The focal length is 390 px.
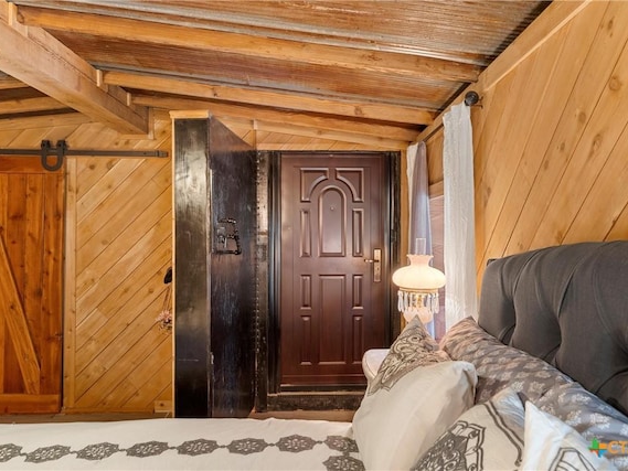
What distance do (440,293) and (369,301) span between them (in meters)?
0.67

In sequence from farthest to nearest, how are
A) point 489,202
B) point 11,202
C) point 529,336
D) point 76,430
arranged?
point 11,202, point 489,202, point 76,430, point 529,336

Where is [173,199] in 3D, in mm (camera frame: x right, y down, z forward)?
(-749, -196, 2134)

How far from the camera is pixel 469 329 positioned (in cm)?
129

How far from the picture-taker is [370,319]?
339cm

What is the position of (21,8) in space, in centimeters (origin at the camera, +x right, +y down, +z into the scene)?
(-129, -100, 178)

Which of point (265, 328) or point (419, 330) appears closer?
point (419, 330)

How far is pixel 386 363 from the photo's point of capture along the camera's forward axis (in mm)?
1197

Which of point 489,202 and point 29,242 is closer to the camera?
point 489,202

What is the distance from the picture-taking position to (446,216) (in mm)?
1998

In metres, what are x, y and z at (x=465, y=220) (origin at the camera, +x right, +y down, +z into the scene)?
(0.72, -0.07, 1.84)

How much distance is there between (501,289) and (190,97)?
8.47 feet

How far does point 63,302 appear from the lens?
3225mm

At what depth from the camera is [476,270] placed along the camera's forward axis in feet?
5.89

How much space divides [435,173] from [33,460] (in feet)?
8.11

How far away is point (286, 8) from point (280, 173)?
6.09 feet

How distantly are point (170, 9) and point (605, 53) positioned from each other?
160 cm

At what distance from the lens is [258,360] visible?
3378 mm

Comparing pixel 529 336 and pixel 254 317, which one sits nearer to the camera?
pixel 529 336

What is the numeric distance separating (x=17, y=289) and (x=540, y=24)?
3772mm

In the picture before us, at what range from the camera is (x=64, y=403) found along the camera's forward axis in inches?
127

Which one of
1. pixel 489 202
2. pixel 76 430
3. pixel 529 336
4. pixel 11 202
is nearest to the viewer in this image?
pixel 529 336

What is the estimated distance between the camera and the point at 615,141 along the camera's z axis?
997 millimetres
